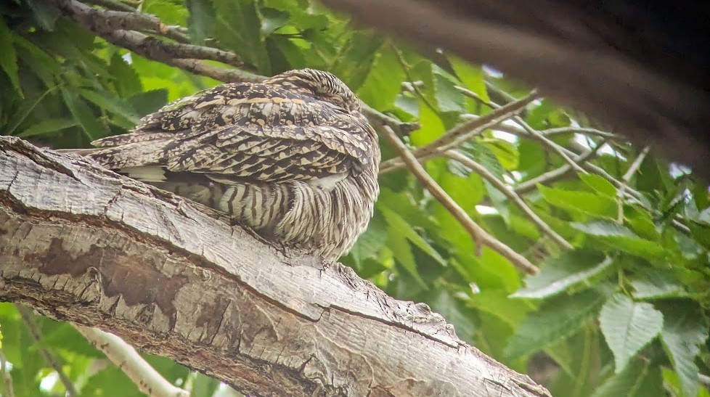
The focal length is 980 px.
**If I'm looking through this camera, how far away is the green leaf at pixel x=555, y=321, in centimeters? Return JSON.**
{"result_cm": 64.5}

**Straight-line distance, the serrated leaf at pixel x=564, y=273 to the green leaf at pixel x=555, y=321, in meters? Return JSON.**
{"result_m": 0.033}

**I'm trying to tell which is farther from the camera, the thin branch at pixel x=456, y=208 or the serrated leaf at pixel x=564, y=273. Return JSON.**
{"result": "thin branch"}

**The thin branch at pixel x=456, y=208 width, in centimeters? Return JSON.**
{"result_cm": 0.8}

